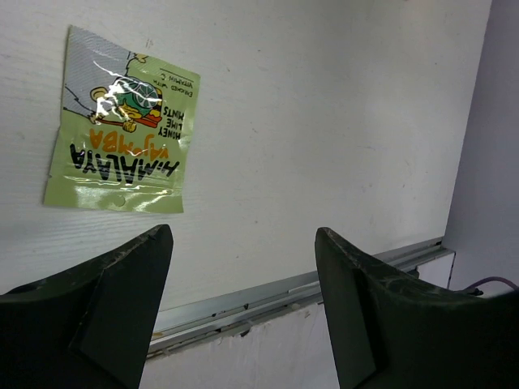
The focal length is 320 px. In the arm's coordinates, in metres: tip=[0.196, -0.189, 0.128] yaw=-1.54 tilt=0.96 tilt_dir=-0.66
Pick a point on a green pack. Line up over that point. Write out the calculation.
Green pack: pixel (122, 138)
Spot straight below the gripper: (145, 197)
Gap right in the picture: about -0.014 m
Gap up in the picture: about 0.042 m
Picture right, in the arm's axes = (cos(yaw), sin(yaw)) = (cos(-1.54), sin(-1.54)) = (0.031, -1.000)
Picture up, in the arm's axes = (-sin(yaw), cos(yaw)) = (1.000, 0.031)
Move = gap right * picture right + gap up * picture up = -0.014 * (0.031, -1.000) + 0.042 * (1.000, 0.031) = (0.042, 0.015) m
Target = tip + move = (0.196, -0.189) + (0.042, 0.015) = (0.238, -0.174) m
Distance to move = sqrt(0.042^2 + 0.015^2) = 0.045 m
Lined up to begin with (within 0.02 m)? 0.045 >= 0.02, so no
